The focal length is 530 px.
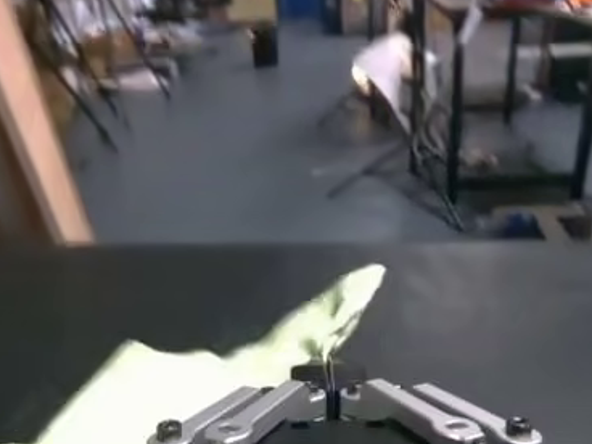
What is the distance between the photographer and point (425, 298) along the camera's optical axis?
32.9 cm

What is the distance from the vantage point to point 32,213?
1.09 meters

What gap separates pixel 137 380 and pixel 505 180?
2.19 m

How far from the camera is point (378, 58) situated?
2976mm

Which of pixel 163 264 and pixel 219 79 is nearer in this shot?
pixel 163 264

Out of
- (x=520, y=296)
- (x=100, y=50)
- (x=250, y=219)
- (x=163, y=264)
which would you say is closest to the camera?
(x=520, y=296)

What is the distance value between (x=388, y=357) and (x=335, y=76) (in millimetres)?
4284

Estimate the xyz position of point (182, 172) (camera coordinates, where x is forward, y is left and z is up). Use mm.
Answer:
(2793, 592, 254)

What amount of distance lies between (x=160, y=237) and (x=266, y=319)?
76.64 inches

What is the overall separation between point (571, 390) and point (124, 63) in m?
5.26

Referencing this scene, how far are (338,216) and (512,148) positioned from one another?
1066 millimetres

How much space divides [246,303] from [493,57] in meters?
3.53

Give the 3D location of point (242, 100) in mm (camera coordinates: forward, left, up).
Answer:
(3962, 395, 893)

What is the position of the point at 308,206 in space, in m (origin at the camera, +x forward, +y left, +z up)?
(2.294, -0.054, 0.063)

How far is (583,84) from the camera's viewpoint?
3.38m

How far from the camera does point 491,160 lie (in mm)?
2496

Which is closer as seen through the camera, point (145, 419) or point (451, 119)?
point (145, 419)

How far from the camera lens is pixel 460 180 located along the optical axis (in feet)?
7.24

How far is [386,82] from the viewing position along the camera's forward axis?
2.93 meters

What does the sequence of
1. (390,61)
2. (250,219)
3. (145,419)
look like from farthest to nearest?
1. (390,61)
2. (250,219)
3. (145,419)

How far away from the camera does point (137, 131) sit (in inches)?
138.33

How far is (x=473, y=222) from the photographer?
1982 mm

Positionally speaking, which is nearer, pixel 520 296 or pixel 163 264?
pixel 520 296
